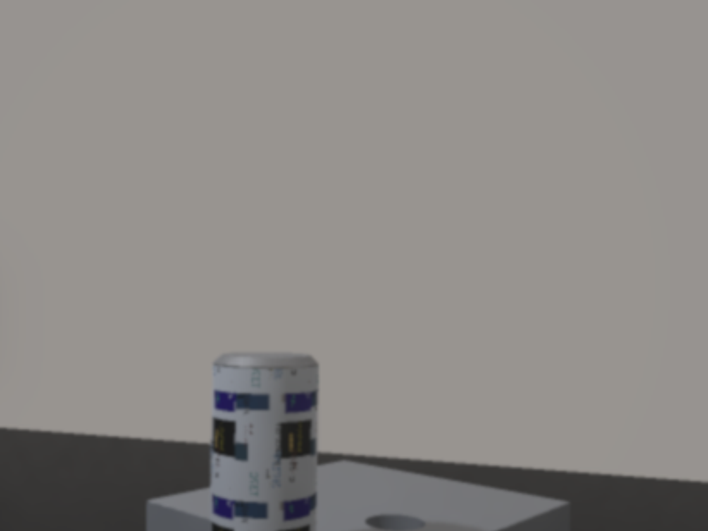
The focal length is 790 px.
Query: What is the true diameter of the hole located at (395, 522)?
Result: 36 millimeters.
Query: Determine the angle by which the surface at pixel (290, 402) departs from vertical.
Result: 0 deg.
